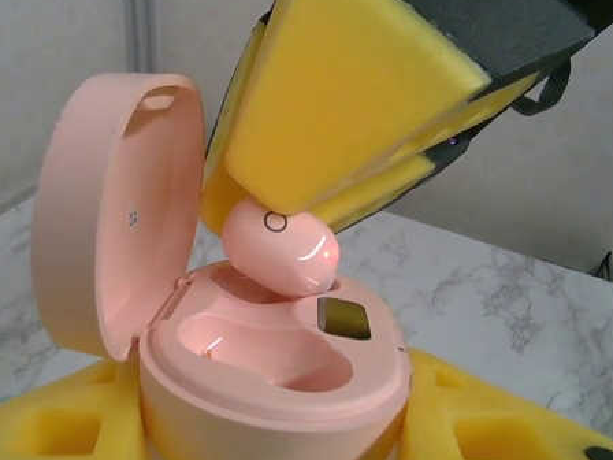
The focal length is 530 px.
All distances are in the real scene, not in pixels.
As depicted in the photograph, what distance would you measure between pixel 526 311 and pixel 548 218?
0.607 ft

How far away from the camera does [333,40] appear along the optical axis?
0.261ft

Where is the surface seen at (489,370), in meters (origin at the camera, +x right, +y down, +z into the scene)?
(0.176, 0.135, 0.528)

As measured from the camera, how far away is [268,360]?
7.8 cm

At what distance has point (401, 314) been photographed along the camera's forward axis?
577mm

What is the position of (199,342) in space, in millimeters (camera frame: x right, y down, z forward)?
(-15, 16, 76)

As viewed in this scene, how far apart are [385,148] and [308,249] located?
21mm

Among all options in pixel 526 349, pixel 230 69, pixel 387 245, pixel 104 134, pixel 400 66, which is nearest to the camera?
pixel 104 134

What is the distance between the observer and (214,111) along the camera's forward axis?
0.850m

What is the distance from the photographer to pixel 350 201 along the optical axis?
0.364ft

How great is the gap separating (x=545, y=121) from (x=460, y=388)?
0.673m

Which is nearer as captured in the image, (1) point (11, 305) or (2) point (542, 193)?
(1) point (11, 305)

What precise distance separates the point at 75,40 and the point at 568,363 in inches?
28.03

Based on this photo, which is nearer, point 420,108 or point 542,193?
point 420,108

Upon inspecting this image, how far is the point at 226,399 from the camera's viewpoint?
6.1 centimetres

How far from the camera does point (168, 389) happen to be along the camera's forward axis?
0.207 ft

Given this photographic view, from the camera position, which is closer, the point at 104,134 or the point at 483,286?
the point at 104,134

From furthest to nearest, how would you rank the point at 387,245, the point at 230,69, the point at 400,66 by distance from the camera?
the point at 230,69 → the point at 387,245 → the point at 400,66

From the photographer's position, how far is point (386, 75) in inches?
3.16

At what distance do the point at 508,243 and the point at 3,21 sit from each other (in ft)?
2.328

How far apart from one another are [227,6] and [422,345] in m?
0.534

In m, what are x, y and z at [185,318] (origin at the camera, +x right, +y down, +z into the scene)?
(-0.018, 0.013, 0.077)

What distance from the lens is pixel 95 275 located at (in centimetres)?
5.7
